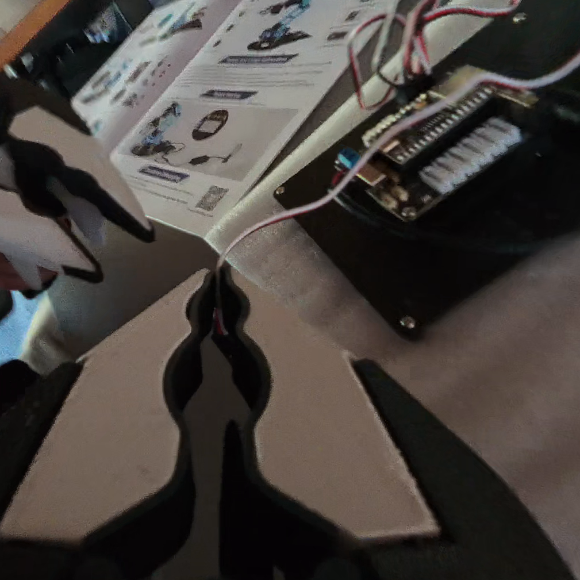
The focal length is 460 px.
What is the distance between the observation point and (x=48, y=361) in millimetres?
311

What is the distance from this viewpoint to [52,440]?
2.77 inches

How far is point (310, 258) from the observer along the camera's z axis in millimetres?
248

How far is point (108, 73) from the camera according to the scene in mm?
583

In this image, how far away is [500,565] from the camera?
63mm

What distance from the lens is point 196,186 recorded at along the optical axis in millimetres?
343

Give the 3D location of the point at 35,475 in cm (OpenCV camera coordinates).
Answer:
(-4.0, 2.9, 6.4)

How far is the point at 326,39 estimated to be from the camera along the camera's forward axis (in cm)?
37.9

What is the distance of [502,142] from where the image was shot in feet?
0.662

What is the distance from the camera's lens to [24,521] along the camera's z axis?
0.058 metres
